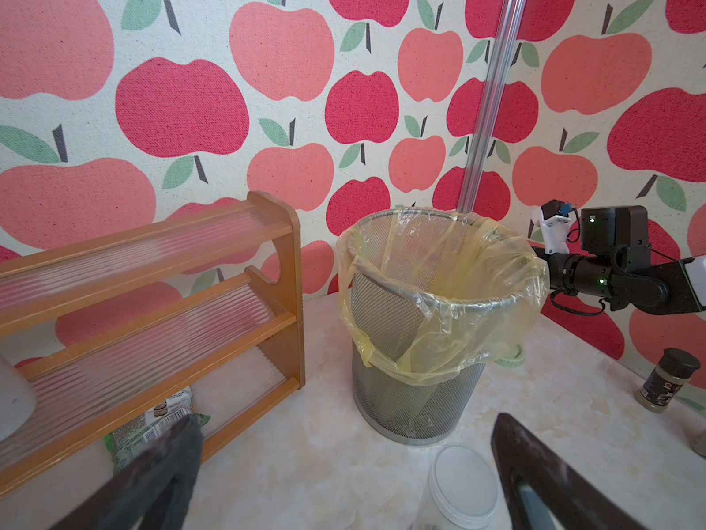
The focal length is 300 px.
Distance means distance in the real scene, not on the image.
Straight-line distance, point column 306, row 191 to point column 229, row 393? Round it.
15 in
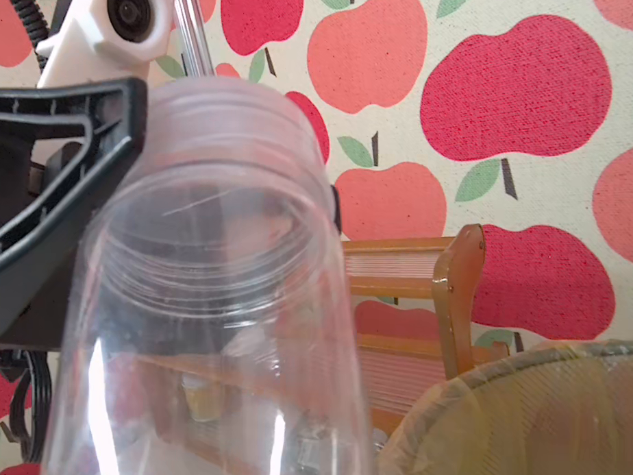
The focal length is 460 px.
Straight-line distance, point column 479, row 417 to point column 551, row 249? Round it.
13 in
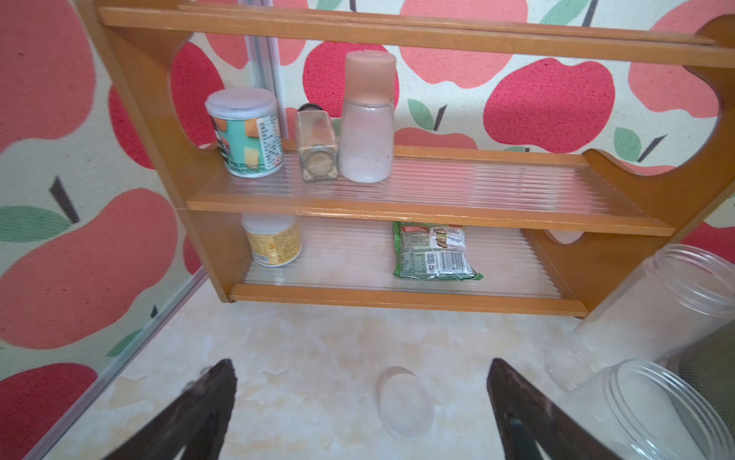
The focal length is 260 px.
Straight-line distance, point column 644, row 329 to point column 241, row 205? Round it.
14 in
